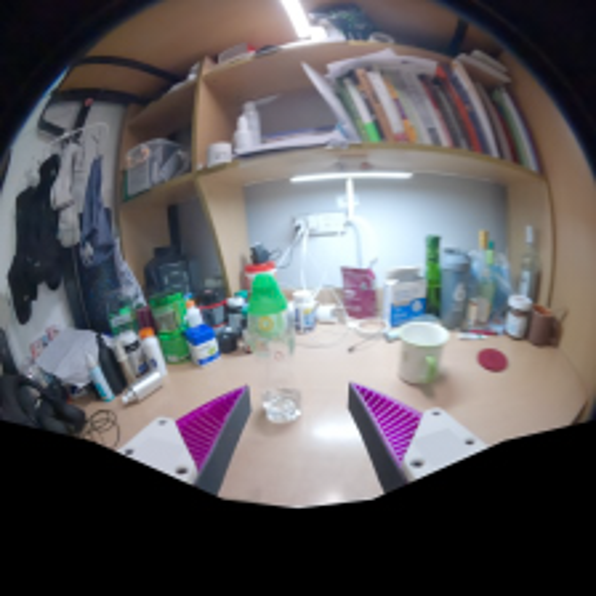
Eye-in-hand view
point (291, 147) vs point (262, 328) closest: Point (262, 328)
point (450, 301) depth value: 52 centimetres
depth of point (333, 160): 47 centimetres
est. distance point (333, 160) to point (291, 147): 17 centimetres
